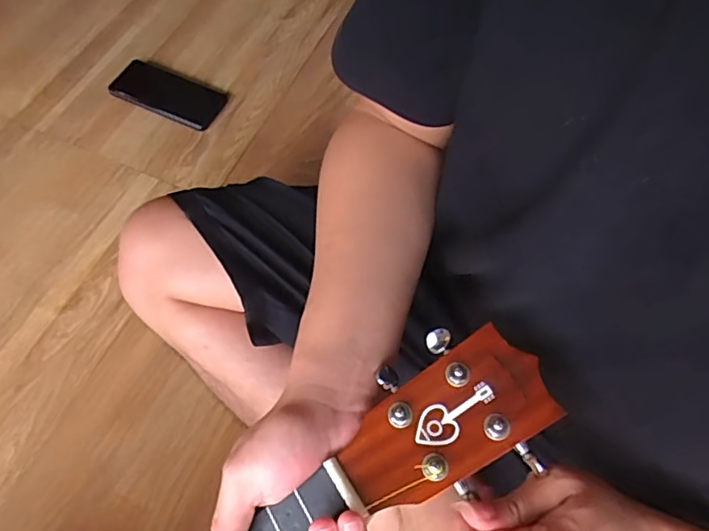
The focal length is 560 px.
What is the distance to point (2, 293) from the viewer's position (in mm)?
650

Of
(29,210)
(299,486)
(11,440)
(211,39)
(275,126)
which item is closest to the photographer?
(299,486)

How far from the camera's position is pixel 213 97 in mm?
824

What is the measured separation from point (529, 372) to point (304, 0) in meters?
0.863

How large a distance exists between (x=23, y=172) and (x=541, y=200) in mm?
699

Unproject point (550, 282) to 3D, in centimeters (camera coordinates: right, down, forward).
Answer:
(10.8, 0.9, 31.5)

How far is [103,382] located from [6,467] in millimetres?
121

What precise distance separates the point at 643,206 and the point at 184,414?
0.505 metres

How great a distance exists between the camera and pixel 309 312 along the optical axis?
1.180 feet

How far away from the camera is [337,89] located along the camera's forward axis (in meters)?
0.847

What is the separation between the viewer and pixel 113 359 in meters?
0.616

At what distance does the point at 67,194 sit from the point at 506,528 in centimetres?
66.6

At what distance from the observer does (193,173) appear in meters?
0.753

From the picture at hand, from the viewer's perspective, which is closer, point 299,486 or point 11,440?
point 299,486

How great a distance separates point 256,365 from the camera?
507mm

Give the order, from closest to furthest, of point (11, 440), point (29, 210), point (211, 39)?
point (11, 440)
point (29, 210)
point (211, 39)

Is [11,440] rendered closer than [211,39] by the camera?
Yes

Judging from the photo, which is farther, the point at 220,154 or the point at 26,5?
the point at 26,5

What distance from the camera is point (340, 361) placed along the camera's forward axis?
33.8cm

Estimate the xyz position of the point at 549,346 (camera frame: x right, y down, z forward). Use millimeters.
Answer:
(120, 50, 353)

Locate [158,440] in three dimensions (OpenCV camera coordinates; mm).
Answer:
(-208, 185, 586)

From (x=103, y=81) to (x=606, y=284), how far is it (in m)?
0.799

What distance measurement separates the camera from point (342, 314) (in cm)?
35.0
